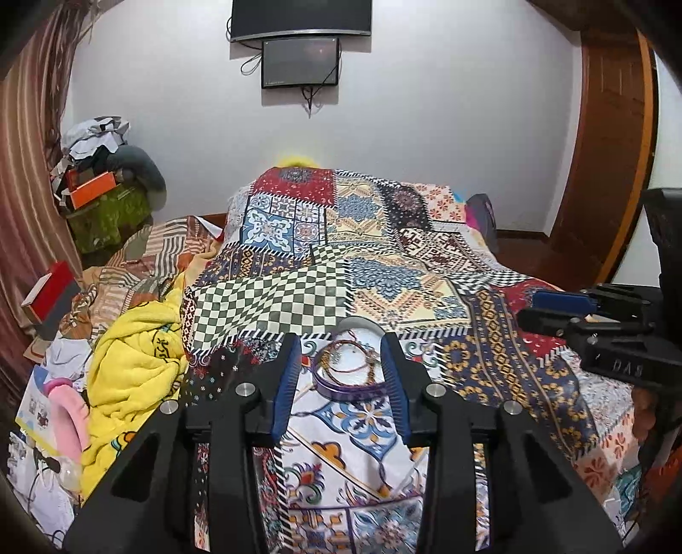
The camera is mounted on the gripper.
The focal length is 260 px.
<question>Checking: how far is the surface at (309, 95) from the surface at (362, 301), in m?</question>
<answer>1.285 m.</answer>
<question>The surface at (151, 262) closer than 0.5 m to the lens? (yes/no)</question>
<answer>No.</answer>
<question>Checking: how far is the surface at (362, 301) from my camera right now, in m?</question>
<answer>0.365 m.</answer>
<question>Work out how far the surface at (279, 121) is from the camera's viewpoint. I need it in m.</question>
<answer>1.231 m.</answer>
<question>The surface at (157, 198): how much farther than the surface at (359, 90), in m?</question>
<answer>0.196 m.</answer>
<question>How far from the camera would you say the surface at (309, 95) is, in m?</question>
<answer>1.154 m.</answer>
